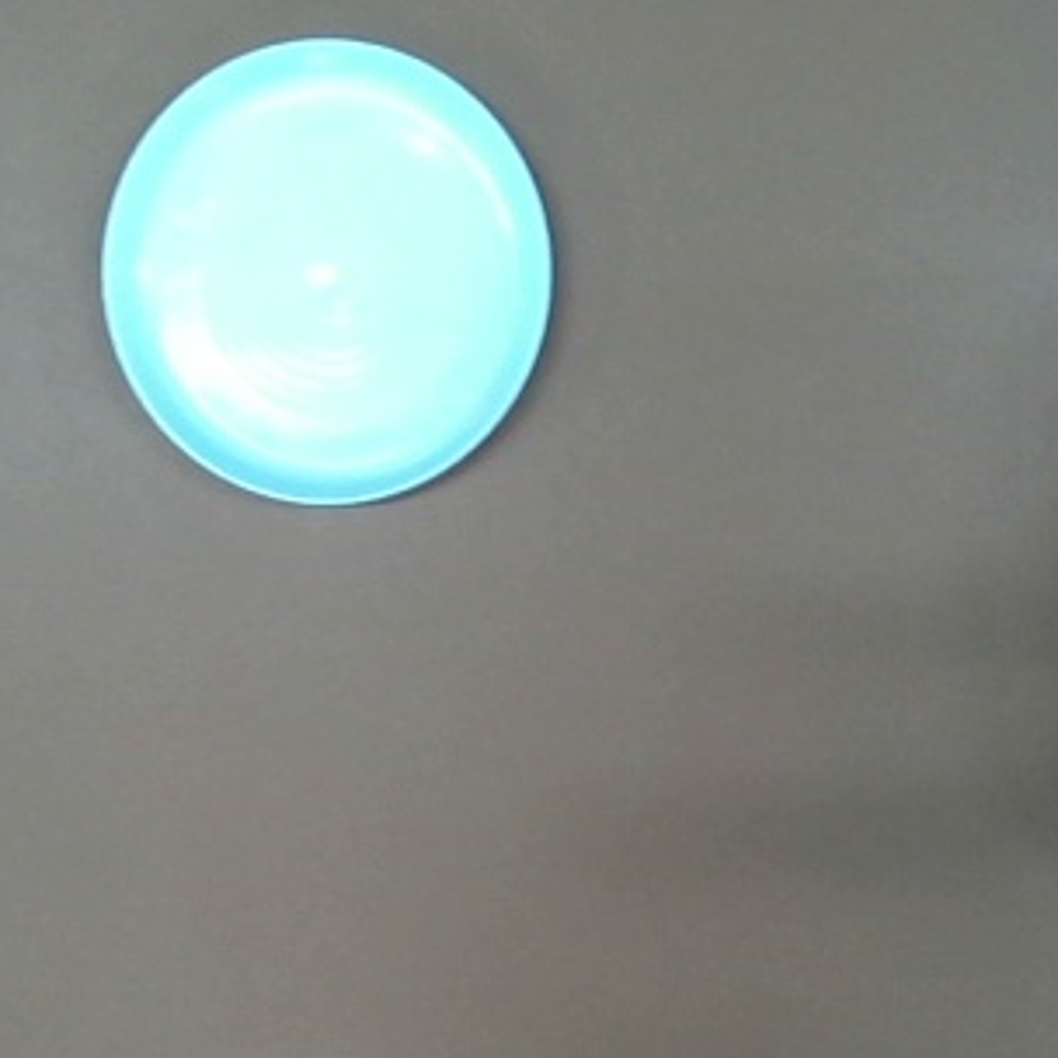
**Before I do anything, I need to know how wide the light blue plate is.
a. 18.7 centimetres
b. 29.9 centimetres
c. 7.4 centimetres
d. 11.8 centimetres**
a

**Checking: how far is the light blue plate from my camera right now?
a. 56.5 centimetres
b. 26.6 centimetres**
a

